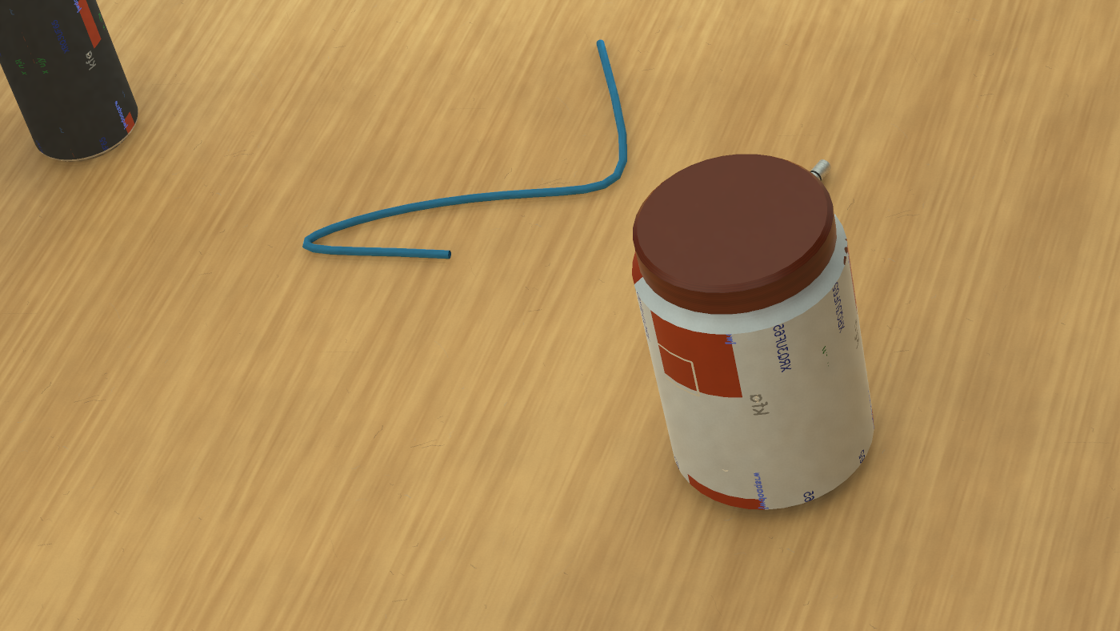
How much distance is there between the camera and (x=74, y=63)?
3.964 feet

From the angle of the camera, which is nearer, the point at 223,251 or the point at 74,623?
the point at 74,623

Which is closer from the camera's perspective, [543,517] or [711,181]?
[711,181]

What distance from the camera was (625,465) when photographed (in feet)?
3.41

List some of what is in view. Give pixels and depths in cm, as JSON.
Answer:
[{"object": "jar", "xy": [753, 331], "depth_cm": 93.3}]

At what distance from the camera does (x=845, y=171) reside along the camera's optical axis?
1.14 meters

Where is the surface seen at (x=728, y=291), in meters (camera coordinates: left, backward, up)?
(-0.061, -0.924, 0.009)

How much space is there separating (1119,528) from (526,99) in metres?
0.38

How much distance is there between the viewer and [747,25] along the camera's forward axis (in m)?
1.23

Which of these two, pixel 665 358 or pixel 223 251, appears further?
pixel 223 251

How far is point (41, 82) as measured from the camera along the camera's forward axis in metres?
1.21

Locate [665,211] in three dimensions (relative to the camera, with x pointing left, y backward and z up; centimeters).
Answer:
(-3.9, -95.8, 3.9)

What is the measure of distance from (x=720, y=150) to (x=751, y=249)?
0.24 meters

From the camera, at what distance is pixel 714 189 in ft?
3.16

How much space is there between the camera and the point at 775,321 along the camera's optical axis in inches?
36.75

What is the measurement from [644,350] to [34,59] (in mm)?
333

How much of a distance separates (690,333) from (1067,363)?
0.18m

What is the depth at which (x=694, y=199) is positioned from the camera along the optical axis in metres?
0.96
